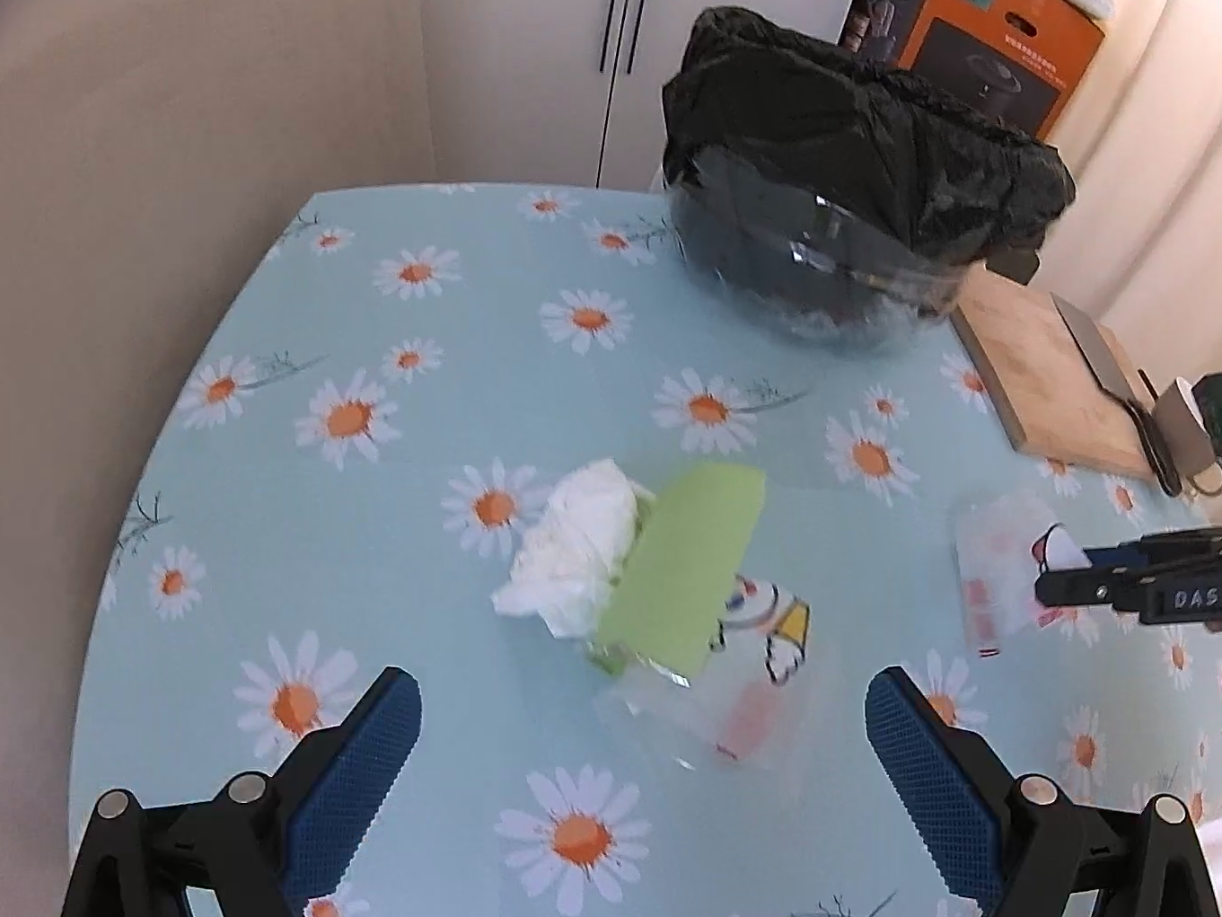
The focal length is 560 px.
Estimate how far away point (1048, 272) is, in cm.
88.9
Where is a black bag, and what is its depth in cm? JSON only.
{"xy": [849, 204], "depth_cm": 24.0}
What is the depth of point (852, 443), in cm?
32.1
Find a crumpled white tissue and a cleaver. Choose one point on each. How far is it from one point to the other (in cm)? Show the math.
Crumpled white tissue: at (575, 550), depth: about 20.6 cm
Cleaver: at (1101, 365), depth: about 43.3 cm
Difference across the image: about 55.8 cm
Depth difference = 43.3 - 20.6 = 22.7 cm
Total distance = sqrt(difference across the image^2 + depth difference^2) = sqrt(55.8^2 + 22.7^2) = 60.2 cm
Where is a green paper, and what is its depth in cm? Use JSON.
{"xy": [688, 563], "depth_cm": 18.4}
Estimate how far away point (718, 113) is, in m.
0.25
